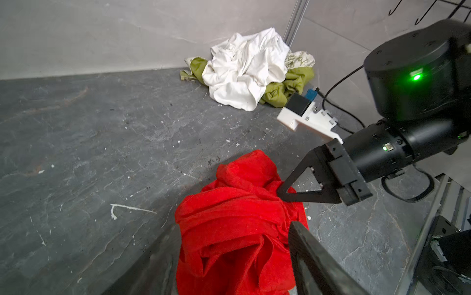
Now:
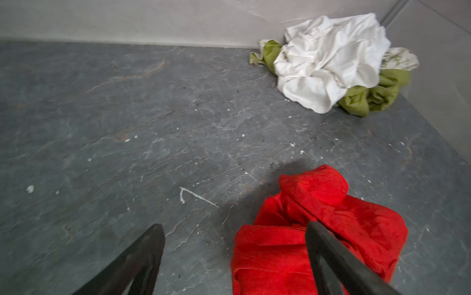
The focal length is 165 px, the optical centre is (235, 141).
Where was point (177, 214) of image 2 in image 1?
[108, 232]
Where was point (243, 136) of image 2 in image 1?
[178, 142]
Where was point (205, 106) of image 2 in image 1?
[137, 122]
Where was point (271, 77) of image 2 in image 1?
[203, 88]
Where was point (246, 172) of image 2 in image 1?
[184, 173]
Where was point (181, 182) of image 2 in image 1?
[112, 199]
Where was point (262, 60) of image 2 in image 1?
[192, 76]
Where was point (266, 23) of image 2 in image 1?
[192, 45]
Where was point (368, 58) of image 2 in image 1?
[274, 60]
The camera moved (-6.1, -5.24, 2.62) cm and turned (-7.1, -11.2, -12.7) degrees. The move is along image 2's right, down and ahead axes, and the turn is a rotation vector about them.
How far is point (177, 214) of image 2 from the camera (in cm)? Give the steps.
Same point in image 1: (108, 232)
Lens distortion: small, but non-square pixels can throw off triangulation
Estimated depth ≈ 25.3 cm
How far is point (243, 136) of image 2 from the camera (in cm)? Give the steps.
Same point in image 1: (178, 142)
Lens distortion: small
Corrected for the turn = (178, 142) rotated by (7.1, 11.2, 12.7) degrees = (215, 113)
Disparity in x = 215 - 243 = -28 px
Pixels from centre = 215 - 235 = -20 px
Depth = (focal length × move right - pixels from centre × move ahead) / disparity = (165 × (-6.1) - (-20) × 2.62) / (-28) = (-1006.5 - (-52.4)) / (-28) = -954.1 / (-28) = 34.1 cm
